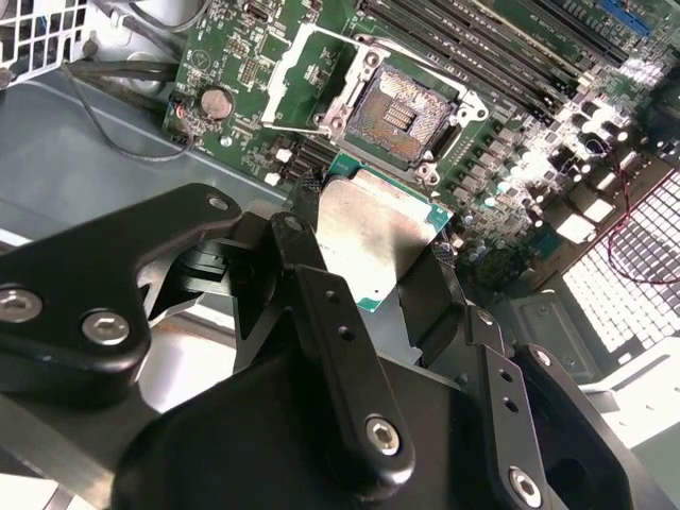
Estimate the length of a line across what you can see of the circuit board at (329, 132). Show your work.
Physical span: about 31.9 cm
Edges: (168, 132), (627, 132)
Span in pixels = 627 - 168 = 459 px
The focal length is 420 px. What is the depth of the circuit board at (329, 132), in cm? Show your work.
Depth = focal length * physical span / span in pixels = 420 * 31.9 / 459 = 29.2 cm
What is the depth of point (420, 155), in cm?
29.9
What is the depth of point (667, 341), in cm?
21.6
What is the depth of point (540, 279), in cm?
33.1
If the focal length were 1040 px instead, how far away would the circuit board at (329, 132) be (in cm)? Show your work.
Depth = focal length * physical span / span in pixels = 1040 * 31.9 / 459 = 72.3 cm
